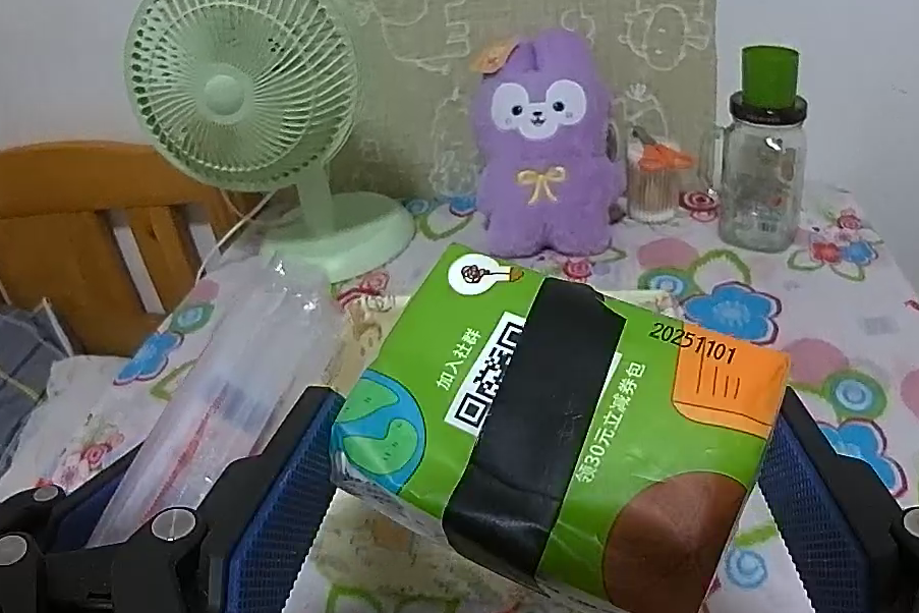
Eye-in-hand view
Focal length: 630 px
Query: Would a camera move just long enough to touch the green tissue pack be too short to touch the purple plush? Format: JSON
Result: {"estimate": "yes"}
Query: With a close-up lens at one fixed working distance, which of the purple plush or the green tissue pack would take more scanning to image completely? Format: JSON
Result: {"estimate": "the purple plush"}
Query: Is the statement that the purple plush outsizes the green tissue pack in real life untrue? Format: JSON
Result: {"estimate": "no"}
